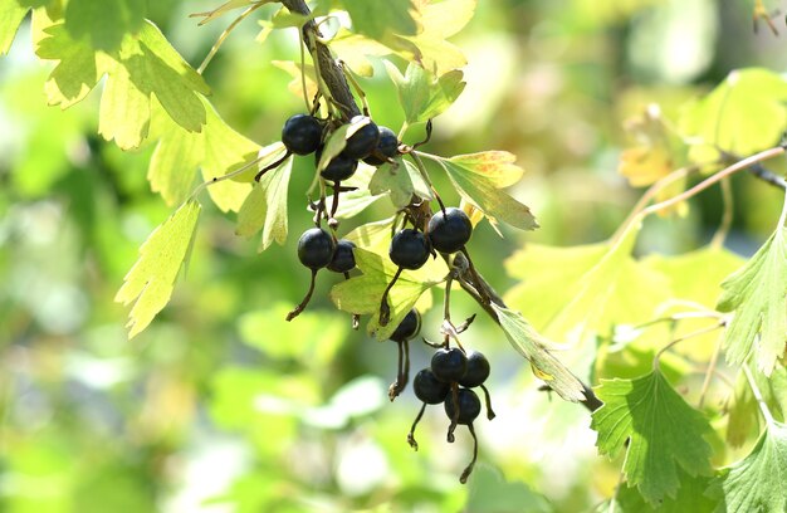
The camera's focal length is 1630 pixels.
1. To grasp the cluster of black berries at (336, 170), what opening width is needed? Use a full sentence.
To fit around the cluster of black berries at (336, 170), the fingers should spread 2.9 cm.
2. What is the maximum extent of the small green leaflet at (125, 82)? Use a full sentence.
The longest visible dimension of the small green leaflet at (125, 82) is 4.0 cm.
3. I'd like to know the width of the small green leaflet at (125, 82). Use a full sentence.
The real width of the small green leaflet at (125, 82) is roughly 2.8 cm.
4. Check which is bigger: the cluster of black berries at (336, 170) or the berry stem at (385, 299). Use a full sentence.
If the cluster of black berries at (336, 170) and the berry stem at (385, 299) were placed side by side, the bigger would be the cluster of black berries.
